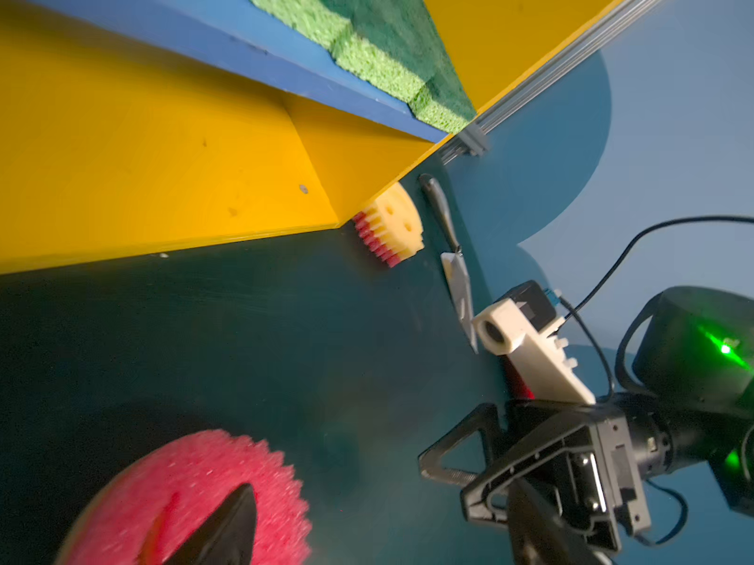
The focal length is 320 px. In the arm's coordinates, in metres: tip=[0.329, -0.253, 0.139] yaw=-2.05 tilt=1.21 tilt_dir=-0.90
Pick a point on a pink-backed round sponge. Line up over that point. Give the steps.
Pink-backed round sponge: at (176, 485)
Going straight down, the gripper lands at: (196, 510)
Error right in the picture ≈ -0.027 m
Error up in the picture ≈ 0.006 m
Picture right, in the arm's axes = (cos(yaw), sin(yaw)) = (cos(-2.05), sin(-2.05)) = (-0.461, -0.887)
Picture up, in the arm's axes = (-sin(yaw), cos(yaw)) = (0.887, -0.461)
Move = error right * picture right + error up * picture up = -0.027 * (-0.461, -0.887) + 0.006 * (0.887, -0.461) = (0.018, 0.021) m
New position = tip + move = (0.329, -0.253) + (0.018, 0.021) = (0.347, -0.232) m
Distance to move = sqrt(0.018^2 + 0.021^2) = 0.028 m
Lined up before the move (within 0.02 m)? 0.028 >= 0.02, so no
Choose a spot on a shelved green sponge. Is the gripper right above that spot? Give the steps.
Shelved green sponge: at (380, 38)
Going straight down, the gripper lands at: (196, 510)
Error right in the picture ≈ -0.035 m (measured parallel to the ground, though from here the point appears right of the landing spot)
Error up in the picture ≈ 0.161 m
Picture right, in the arm's axes = (cos(yaw), sin(yaw)) = (cos(-2.05), sin(-2.05)) = (-0.461, -0.887)
Picture up, in the arm's axes = (-sin(yaw), cos(yaw)) = (0.887, -0.461)
Move = error right * picture right + error up * picture up = -0.035 * (-0.461, -0.887) + 0.161 * (0.887, -0.461) = (0.159, -0.043) m
New position = tip + move = (0.329, -0.253) + (0.159, -0.043) = (0.488, -0.296) m
Distance to move = sqrt(0.159^2 + (-0.043)^2) = 0.165 m
Lined up (within 0.02 m)? 0.165 >= 0.02, so no
